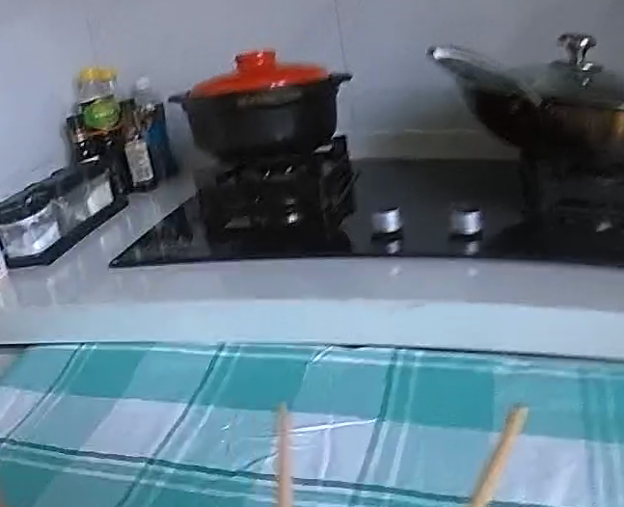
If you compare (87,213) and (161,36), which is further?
(161,36)

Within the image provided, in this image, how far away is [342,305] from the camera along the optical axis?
54.9cm

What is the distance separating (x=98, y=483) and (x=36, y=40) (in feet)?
2.704

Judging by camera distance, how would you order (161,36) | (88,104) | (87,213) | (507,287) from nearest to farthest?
(507,287)
(87,213)
(88,104)
(161,36)

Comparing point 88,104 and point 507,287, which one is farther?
point 88,104

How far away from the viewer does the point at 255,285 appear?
59.9 cm

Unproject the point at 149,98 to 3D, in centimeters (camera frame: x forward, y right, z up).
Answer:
(106.3, -29.1, 30.3)

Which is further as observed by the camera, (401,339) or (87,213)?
(87,213)

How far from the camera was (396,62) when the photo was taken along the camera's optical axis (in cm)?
100.2

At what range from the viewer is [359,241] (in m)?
0.664

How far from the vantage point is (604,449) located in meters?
0.398

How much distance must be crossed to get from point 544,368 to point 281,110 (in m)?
0.451

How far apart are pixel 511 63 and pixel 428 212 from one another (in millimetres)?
414

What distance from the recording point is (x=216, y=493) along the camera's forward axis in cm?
40.1

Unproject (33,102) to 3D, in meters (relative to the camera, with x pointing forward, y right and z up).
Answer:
(0.920, -0.458, 0.286)

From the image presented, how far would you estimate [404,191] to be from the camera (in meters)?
0.821

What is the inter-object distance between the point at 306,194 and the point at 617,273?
40.0 centimetres

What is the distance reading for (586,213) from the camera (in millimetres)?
667

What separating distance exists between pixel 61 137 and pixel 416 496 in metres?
0.888

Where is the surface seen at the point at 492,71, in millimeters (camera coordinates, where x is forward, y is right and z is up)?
(502, 160, 171)

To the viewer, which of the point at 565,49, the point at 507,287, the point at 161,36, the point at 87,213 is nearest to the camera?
the point at 507,287

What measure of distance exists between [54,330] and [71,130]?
19.38 inches

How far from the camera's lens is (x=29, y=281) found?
2.369 ft
